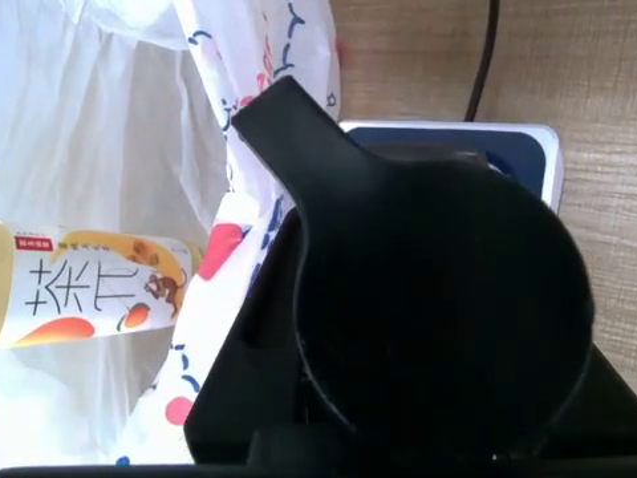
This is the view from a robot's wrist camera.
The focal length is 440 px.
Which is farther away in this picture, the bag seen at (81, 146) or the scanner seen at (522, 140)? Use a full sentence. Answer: Comparing the bag seen at (81, 146) with the scanner seen at (522, 140), the object at greater depth is the bag.
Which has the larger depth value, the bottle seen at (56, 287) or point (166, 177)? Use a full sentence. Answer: Given the bottle seen at (56, 287) and point (166, 177), the farther one from the lens is point (166, 177).
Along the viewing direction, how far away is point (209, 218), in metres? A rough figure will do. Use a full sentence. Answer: From the look of it, point (209, 218) is 0.30 m from the camera.
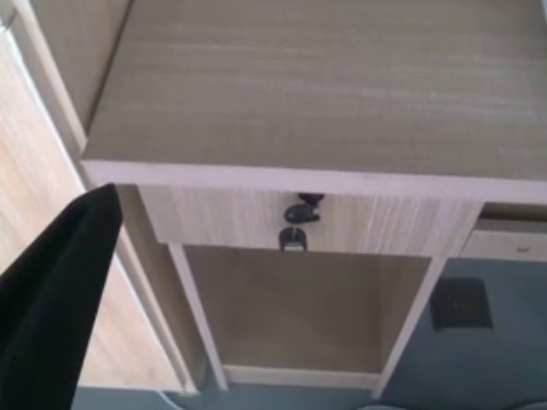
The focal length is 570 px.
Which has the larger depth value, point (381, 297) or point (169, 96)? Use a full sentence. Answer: Given point (381, 297) and point (169, 96), the farther one from the lens is point (381, 297).
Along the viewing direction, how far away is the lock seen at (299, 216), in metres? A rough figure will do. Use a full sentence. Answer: From the look of it, the lock seen at (299, 216) is 0.46 m from the camera.
